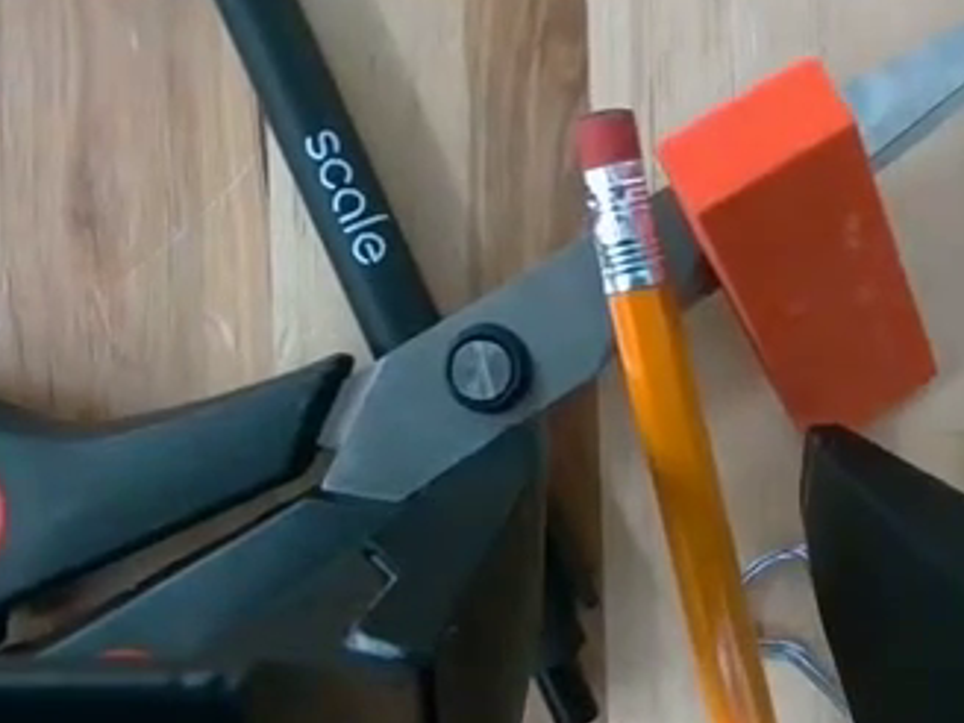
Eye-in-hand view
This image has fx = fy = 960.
Q1. From the camera's view, to catch the black pen located at (295, 98) before it topples sideways into the orange eraser block located at (800, 242), put the support on its left or right side?
A. right B. left
A1. A

Q2. To make the red-handled scissors located at (101, 465)'s bounding box enclose the orange pencil located at (671, 436) as well, do you extend it on the right or left side?
A. right B. left
A2. A

Q3. Annotating this image, I draw a line starting at the black pen located at (295, 98) and ending at the gripper. Does it head right or left?
A. left B. right
A3. B

Q4. Does the left side of the frame lie nearer to the orange pencil located at (671, 436) than the right side does?
A. yes B. no
A4. B

Q5. Which half of the photo would a careless crop have to discard to lose the orange eraser block located at (800, 242), right or left?
A. left B. right
A5. B

